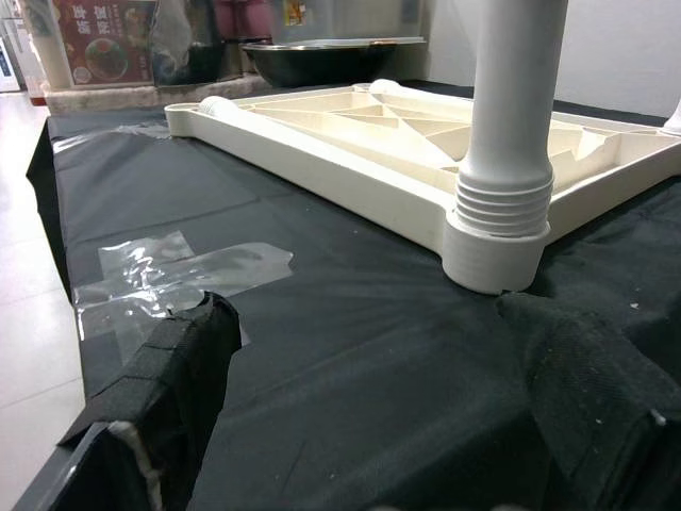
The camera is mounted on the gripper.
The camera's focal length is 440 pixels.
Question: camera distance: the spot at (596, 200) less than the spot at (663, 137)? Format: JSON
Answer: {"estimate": true}

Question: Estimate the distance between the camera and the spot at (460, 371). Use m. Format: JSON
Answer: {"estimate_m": 0.177}

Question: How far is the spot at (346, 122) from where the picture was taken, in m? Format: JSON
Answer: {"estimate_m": 0.470}

